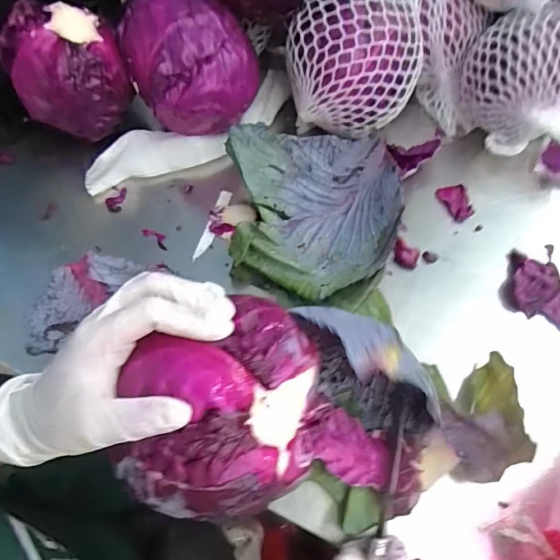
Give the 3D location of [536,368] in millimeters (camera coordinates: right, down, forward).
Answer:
(239, 82, 392)

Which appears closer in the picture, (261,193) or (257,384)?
(257,384)

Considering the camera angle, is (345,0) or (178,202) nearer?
(345,0)

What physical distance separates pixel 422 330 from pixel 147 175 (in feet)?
1.092

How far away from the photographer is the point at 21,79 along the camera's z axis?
1.480 ft

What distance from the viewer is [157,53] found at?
428mm

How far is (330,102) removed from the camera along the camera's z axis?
1.474 ft

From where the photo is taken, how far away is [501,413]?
331mm

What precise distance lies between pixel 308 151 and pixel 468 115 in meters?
0.198

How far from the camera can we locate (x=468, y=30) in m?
0.482

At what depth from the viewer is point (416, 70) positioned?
0.455 meters

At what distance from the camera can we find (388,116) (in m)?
0.467

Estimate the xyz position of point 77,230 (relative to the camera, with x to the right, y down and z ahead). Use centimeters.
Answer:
(-20.4, -4.8, 47.1)

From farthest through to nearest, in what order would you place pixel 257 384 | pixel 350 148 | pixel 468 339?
1. pixel 350 148
2. pixel 468 339
3. pixel 257 384

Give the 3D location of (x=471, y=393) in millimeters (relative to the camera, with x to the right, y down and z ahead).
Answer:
(159, 94, 350)

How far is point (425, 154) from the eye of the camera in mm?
473

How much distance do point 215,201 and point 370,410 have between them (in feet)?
0.887

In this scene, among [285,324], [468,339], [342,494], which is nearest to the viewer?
[285,324]

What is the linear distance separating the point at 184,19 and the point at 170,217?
0.568 feet

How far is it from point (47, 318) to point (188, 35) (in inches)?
10.62

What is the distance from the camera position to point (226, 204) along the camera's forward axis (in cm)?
48.1

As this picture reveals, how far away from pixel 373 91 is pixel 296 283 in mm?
201

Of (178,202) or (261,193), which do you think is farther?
(178,202)
